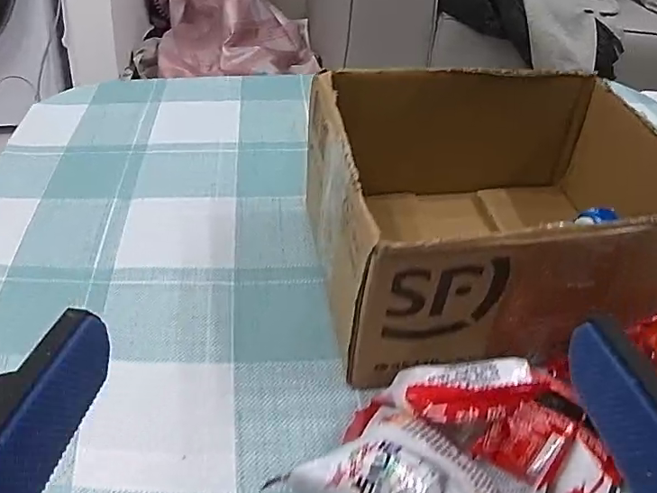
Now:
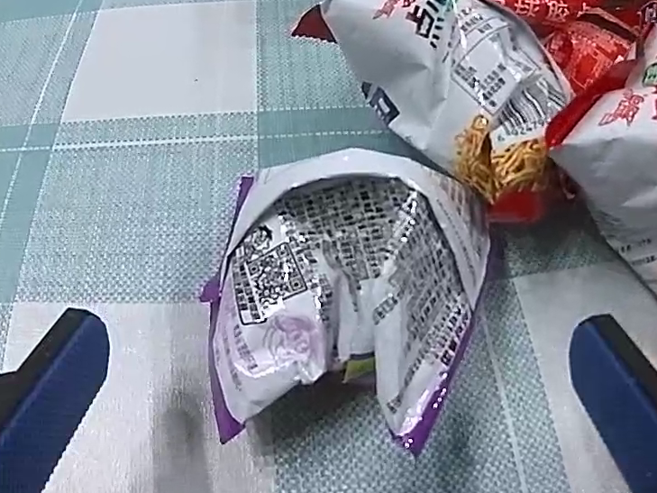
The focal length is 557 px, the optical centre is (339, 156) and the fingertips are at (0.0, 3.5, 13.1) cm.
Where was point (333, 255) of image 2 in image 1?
out of view
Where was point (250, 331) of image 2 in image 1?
out of view
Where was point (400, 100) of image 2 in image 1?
out of view
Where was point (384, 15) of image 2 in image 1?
[333, 486]
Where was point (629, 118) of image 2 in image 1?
out of view
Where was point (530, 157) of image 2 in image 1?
out of view
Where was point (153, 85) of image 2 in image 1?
[148, 457]
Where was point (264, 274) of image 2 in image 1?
out of view
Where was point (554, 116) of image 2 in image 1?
out of view
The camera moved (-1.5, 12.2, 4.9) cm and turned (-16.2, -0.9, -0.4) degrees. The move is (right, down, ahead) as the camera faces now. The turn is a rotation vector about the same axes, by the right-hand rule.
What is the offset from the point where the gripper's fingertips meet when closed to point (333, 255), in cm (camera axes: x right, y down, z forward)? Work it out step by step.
In image 1: out of view, so can't triangulate
Depth: about 14.2 cm
Right of the camera = (x - centre x) * depth / focal length = (333 - 339) * 14.2 / 557 = -0.2 cm
Down from the camera = (y - centre y) * depth / focal length = (255 - 156) * 14.2 / 557 = 2.5 cm
Offset = (right, down, depth) - fingertips = (-0.2, 2.5, 14.2) - (0.0, 3.5, 13.1) = (-0.2, -1.0, 1.1) cm
Between the fingers? maybe
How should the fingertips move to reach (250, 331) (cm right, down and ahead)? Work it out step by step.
In image 1: out of view, so can't triangulate
Depth: about 13.8 cm
Right of the camera: about -2.3 cm
Down from the camera: about 4.5 cm
Offset = (right, down, depth) - fingertips = (-2.3, 4.5, 13.8) - (0.0, 3.5, 13.1) = (-2.3, 1.0, 0.7) cm
Between the fingers? maybe
